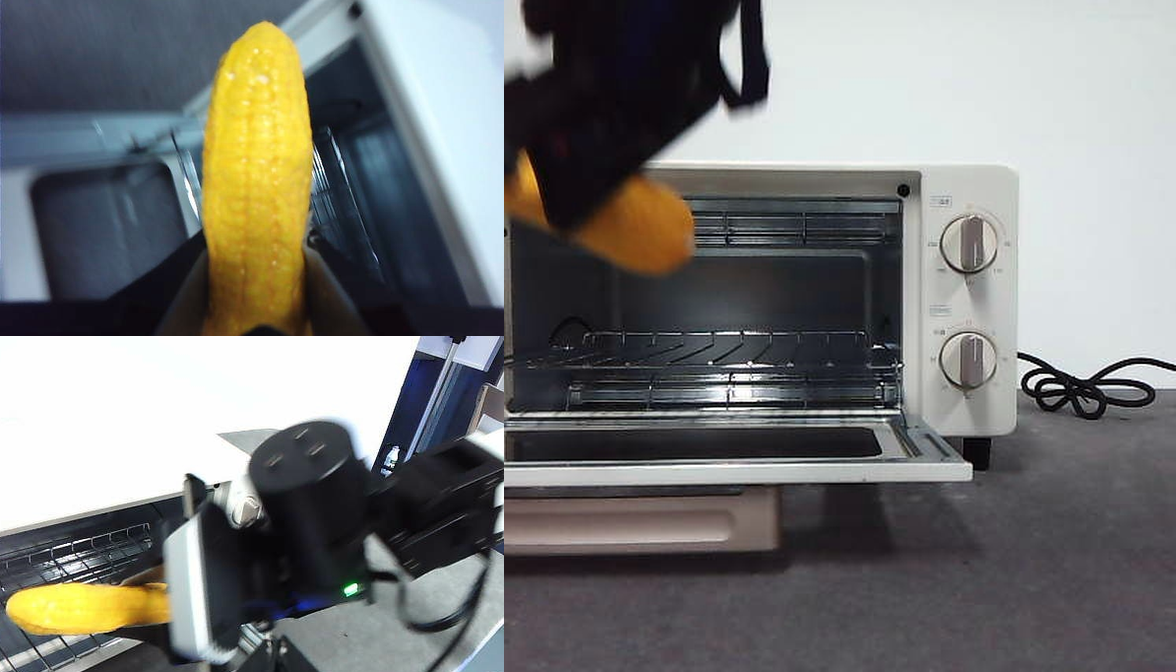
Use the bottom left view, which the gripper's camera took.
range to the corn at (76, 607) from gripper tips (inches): 4.7
